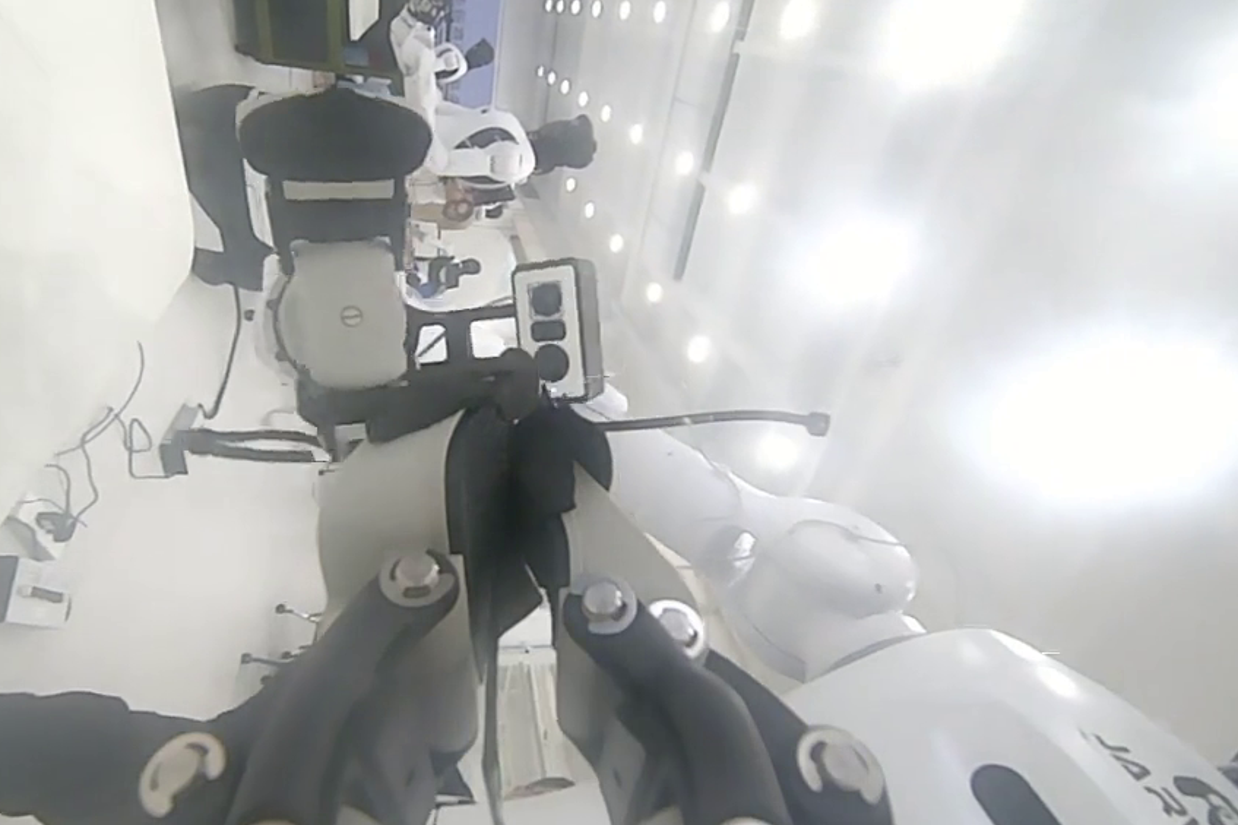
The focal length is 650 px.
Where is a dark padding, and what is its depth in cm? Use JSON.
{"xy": [332, 135], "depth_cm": 19.2}
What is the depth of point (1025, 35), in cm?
371.2
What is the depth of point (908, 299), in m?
4.290
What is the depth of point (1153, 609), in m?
3.208
